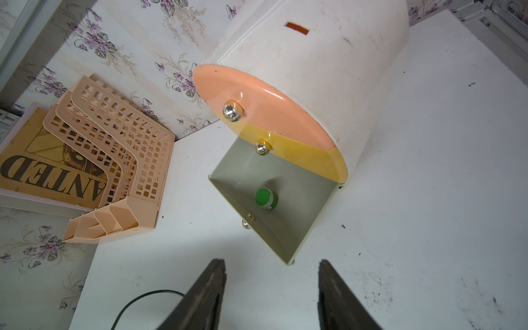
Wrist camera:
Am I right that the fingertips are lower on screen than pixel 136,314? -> no
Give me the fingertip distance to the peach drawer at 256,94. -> 12.4 cm
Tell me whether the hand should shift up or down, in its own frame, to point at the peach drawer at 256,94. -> up
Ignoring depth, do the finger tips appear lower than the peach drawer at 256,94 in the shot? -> yes
